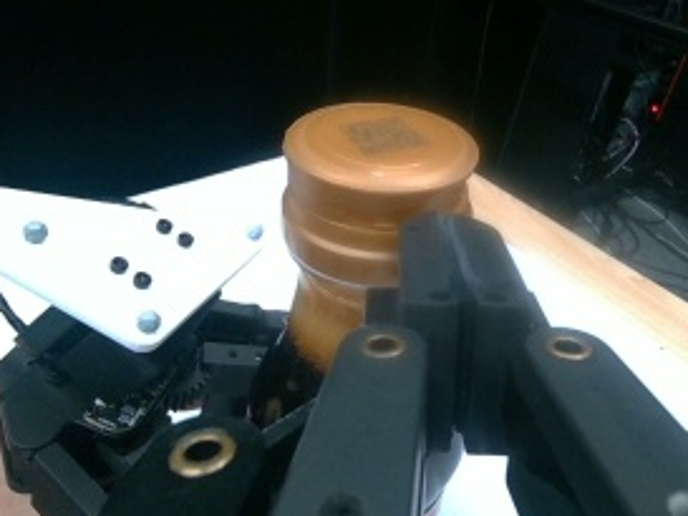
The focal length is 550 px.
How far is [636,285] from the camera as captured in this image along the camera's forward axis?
472mm

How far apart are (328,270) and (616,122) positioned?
6.148 ft

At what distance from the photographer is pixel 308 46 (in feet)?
3.771

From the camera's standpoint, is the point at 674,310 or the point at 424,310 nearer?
the point at 424,310

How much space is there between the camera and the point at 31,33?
0.821 metres

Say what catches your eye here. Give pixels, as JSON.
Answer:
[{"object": "cap", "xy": [376, 162]}]

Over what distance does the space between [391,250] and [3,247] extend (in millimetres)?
83

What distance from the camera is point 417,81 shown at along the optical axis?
1417 mm

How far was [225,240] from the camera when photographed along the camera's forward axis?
15.8 centimetres

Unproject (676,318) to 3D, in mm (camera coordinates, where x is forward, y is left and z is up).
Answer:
(441, -284, -52)

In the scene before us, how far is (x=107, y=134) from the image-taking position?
97.2 cm

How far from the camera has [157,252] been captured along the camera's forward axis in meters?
0.141

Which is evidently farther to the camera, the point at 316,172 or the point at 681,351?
the point at 681,351

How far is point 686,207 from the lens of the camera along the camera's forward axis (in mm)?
1716

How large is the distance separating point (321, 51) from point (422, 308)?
1191 millimetres

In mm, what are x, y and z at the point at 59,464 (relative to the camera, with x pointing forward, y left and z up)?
(145, 70, -52)

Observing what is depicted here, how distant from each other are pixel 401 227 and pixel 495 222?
1.504ft

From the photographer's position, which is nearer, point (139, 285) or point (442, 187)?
point (442, 187)
